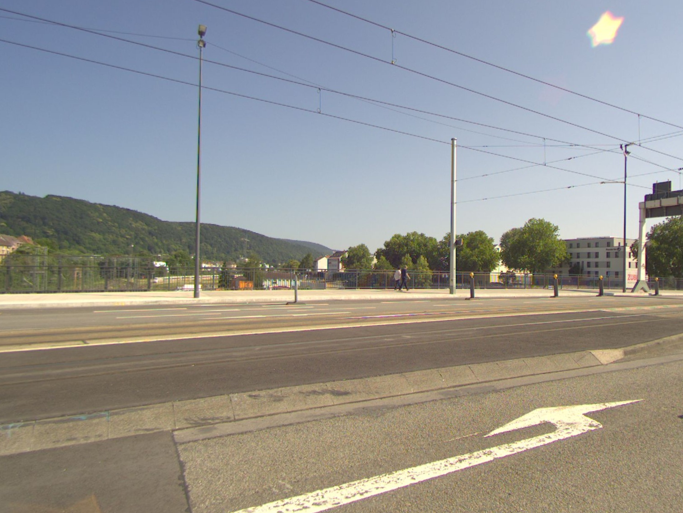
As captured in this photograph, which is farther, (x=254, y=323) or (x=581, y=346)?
(x=254, y=323)

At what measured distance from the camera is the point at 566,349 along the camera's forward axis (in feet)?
22.2

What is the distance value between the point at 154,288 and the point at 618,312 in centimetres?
2176

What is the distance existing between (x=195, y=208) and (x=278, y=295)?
564 cm

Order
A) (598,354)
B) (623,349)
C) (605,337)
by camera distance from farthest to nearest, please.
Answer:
1. (605,337)
2. (623,349)
3. (598,354)

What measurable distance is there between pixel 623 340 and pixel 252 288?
21243 millimetres

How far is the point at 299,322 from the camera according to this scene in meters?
10.2

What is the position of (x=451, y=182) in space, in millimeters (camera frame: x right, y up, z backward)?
(7137, 4604, -28667)

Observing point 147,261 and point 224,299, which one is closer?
point 224,299

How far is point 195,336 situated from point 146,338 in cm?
74

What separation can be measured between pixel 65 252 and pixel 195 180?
307 inches

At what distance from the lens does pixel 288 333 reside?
8261mm

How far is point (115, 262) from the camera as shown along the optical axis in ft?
80.3

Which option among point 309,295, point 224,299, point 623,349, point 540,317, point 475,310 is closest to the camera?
point 623,349

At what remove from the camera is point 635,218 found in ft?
124

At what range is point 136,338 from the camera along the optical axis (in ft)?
24.2

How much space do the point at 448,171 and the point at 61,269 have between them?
22.5 meters

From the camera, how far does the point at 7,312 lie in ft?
47.9

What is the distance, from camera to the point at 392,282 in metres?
30.3

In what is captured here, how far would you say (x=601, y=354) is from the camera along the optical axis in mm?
6797

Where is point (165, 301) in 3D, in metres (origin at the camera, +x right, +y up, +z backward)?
(-7.48, -1.86, -19.72)

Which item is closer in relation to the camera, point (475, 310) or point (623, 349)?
point (623, 349)

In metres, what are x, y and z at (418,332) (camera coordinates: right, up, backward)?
(1.44, -1.36, -8.21)
